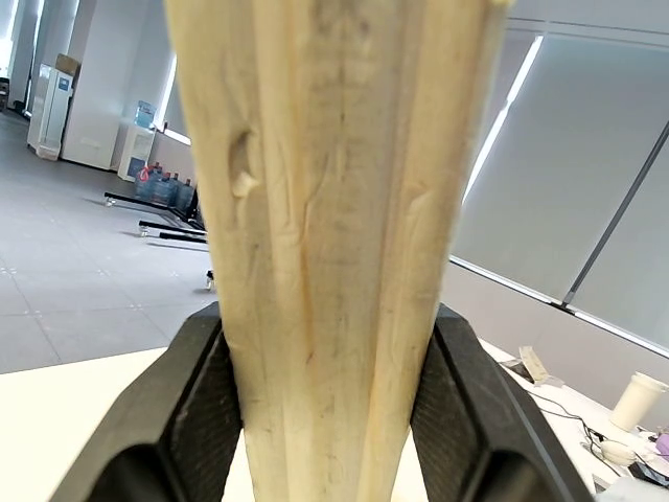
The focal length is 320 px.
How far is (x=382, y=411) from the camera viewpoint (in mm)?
75

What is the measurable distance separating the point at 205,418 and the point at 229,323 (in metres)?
0.018

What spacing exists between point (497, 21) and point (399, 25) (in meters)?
0.015

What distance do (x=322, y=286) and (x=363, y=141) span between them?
0.087 ft

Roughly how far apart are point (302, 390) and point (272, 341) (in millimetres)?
15

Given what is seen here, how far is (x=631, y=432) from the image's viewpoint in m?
0.985

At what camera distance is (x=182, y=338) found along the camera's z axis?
6.6 cm

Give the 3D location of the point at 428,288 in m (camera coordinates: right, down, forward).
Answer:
(0.018, 0.003, 0.062)

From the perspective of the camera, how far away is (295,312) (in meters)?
0.064

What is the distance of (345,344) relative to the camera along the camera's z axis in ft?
0.218

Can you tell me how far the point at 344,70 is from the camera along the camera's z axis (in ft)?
0.155

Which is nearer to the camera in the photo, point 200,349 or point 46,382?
point 200,349

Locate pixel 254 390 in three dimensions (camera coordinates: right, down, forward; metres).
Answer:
(-0.019, 0.027, 0.074)

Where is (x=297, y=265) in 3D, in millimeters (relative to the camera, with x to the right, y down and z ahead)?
(-7, -2, 60)

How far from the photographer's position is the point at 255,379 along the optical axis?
0.073 meters

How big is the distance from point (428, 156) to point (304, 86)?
0.073 ft

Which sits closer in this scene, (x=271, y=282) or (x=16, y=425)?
(x=271, y=282)

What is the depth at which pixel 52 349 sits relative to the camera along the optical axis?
1.389m

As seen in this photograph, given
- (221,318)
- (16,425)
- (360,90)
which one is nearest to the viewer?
(360,90)

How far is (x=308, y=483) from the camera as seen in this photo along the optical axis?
88mm

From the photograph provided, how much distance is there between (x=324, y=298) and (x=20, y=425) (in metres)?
0.444

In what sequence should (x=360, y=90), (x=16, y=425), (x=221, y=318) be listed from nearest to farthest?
(x=360, y=90) → (x=221, y=318) → (x=16, y=425)
